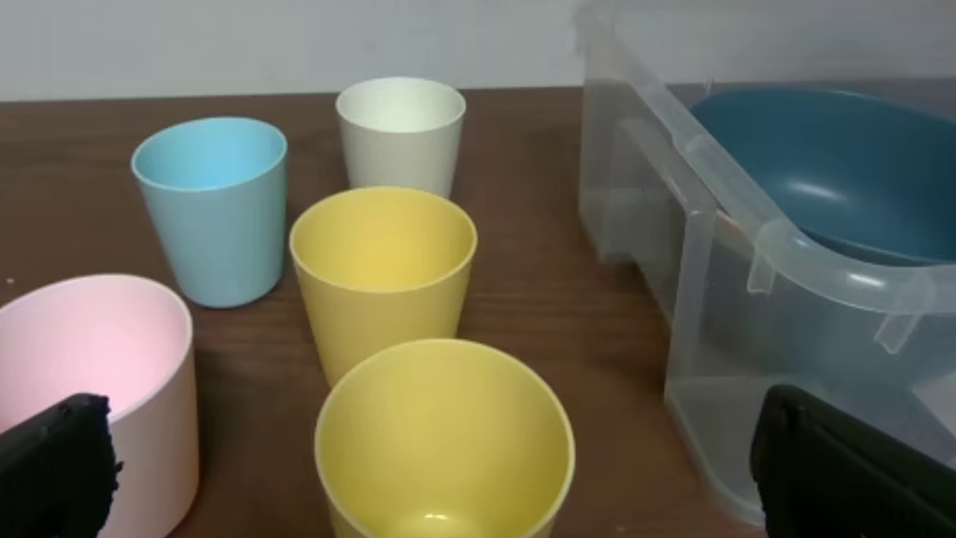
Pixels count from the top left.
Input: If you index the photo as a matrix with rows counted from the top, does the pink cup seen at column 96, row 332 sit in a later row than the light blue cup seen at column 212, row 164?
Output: yes
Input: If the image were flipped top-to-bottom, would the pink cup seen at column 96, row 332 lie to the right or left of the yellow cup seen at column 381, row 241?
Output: left
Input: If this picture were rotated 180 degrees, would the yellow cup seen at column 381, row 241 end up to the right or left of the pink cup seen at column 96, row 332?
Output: left
